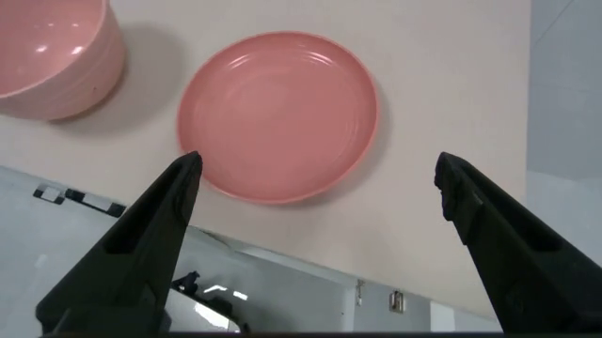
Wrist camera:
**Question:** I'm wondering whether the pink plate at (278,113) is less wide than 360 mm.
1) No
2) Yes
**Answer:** 2)

